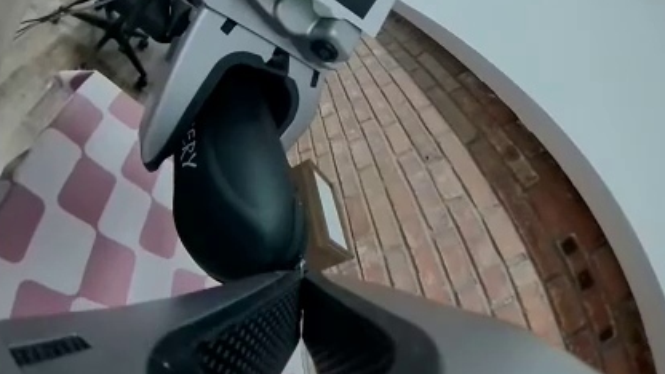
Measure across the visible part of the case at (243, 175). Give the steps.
True size: about 6.3 cm
Endpoints: (175, 196), (287, 162)
Apparent size = sqrt((287 - 175)^2 + (196 - 162)^2) = 117 px
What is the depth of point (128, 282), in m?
0.26
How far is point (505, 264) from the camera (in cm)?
37.9
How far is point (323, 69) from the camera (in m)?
0.17
